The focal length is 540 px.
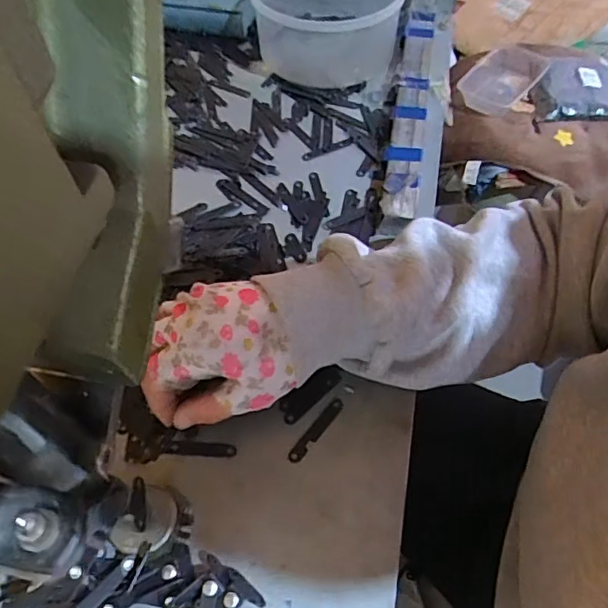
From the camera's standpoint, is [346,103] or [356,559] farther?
[346,103]

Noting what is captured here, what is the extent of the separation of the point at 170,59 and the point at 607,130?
0.762 metres

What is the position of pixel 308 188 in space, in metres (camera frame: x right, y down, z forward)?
(0.005, -0.101, 0.477)

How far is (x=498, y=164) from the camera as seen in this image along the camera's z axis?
93.1 cm

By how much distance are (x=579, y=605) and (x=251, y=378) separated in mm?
203

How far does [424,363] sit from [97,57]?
264 mm

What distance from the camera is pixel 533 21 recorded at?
1713 millimetres

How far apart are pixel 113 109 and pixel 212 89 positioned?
1.405 feet

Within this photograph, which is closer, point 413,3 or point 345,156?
point 345,156

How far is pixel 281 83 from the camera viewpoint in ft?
1.829

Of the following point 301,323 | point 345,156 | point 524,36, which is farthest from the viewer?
point 524,36

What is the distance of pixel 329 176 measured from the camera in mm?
486

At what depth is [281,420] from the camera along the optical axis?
14.17 inches

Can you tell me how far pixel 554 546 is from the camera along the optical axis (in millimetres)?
282

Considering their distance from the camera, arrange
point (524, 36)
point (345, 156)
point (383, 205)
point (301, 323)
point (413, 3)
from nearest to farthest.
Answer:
point (301, 323) → point (383, 205) → point (345, 156) → point (413, 3) → point (524, 36)

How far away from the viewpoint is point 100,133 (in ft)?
0.552

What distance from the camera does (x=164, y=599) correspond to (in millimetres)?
301

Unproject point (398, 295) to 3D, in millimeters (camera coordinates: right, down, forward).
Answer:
(55, -5, 313)

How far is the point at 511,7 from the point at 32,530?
2065mm

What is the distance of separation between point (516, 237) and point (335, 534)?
0.227 meters

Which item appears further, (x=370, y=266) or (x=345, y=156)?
(x=345, y=156)

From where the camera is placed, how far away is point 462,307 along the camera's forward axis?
329 mm

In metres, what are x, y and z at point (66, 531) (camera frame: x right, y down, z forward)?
(-0.078, 0.075, 0.178)
